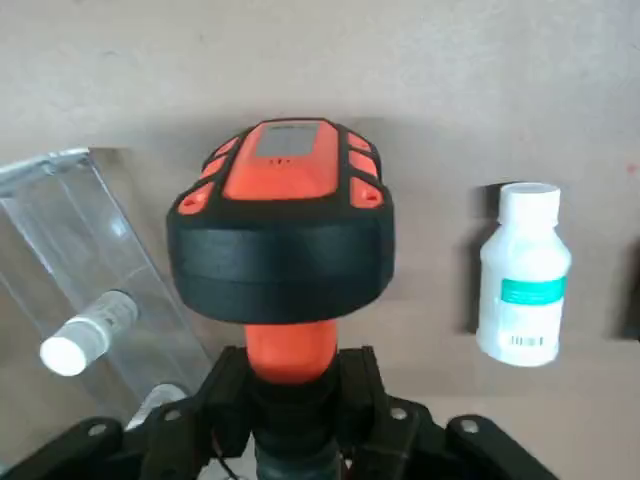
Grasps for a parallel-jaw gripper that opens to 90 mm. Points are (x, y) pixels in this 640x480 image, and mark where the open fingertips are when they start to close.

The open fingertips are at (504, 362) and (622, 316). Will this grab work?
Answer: No

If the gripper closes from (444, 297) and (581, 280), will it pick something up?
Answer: Yes

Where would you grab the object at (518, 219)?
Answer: [[452, 261], [574, 260]]

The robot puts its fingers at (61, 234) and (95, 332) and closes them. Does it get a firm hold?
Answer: No

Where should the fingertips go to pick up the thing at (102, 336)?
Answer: [[64, 303], [124, 356]]

